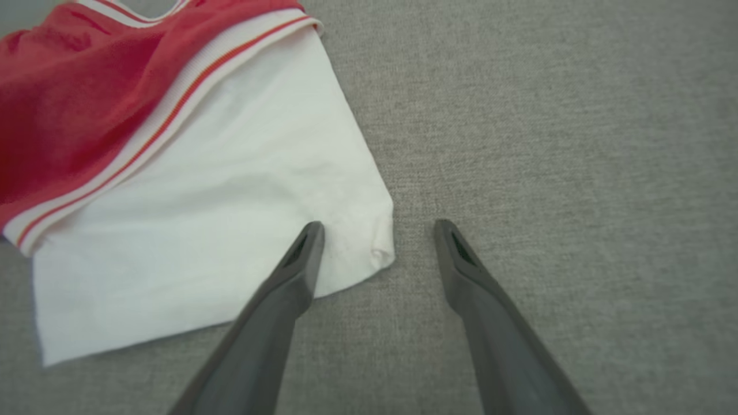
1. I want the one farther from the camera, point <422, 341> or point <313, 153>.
point <313, 153>
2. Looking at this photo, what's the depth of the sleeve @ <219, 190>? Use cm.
10.8
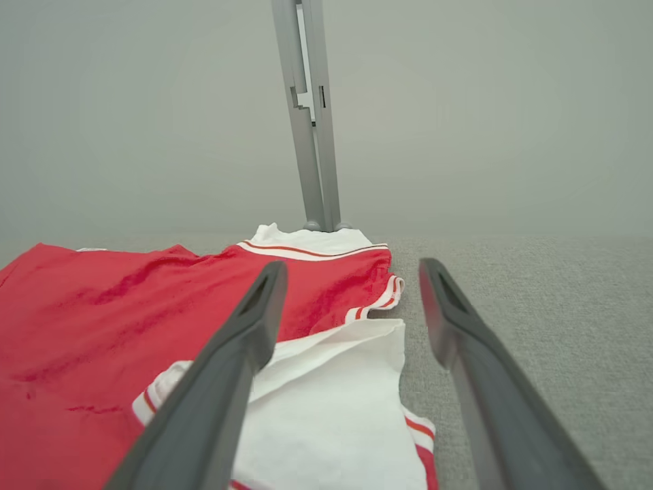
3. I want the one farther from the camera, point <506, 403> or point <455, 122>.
point <455, 122>
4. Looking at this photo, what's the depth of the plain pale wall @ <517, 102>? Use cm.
51.9
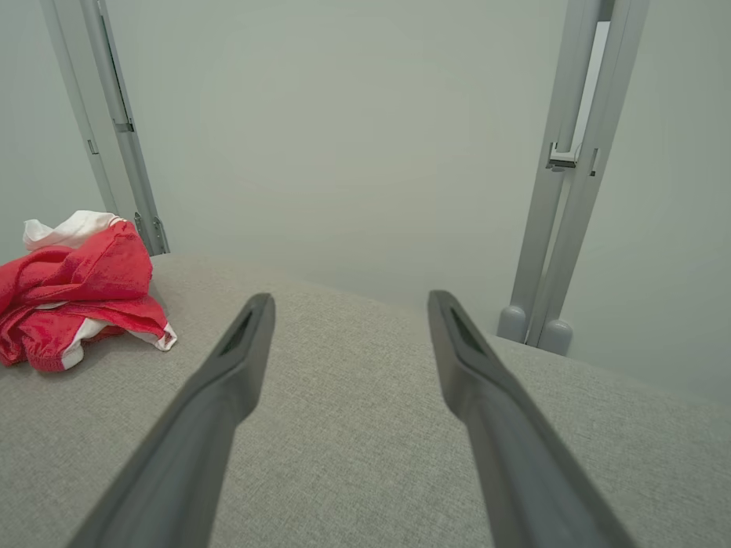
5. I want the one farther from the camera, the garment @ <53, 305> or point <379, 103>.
point <379, 103>
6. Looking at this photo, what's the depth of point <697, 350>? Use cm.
54.3
